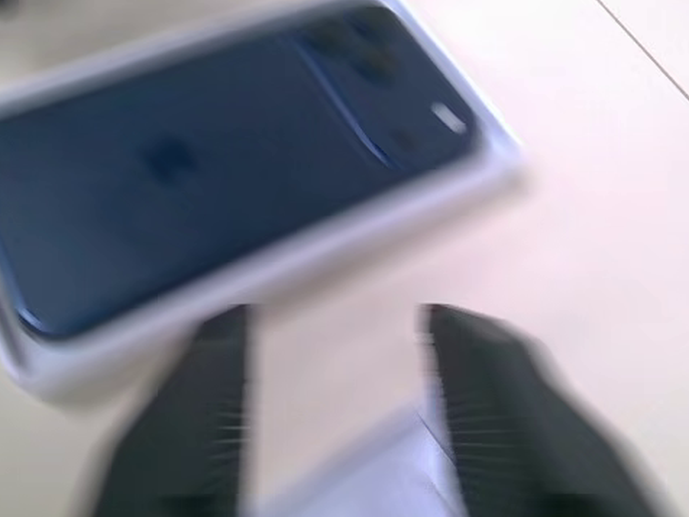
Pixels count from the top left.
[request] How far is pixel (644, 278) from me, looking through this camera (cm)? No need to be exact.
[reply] roughly 20cm
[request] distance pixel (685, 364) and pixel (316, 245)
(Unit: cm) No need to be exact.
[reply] roughly 12cm
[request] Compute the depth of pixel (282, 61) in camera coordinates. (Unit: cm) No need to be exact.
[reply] roughly 19cm
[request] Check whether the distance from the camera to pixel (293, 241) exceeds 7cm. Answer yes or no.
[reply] yes
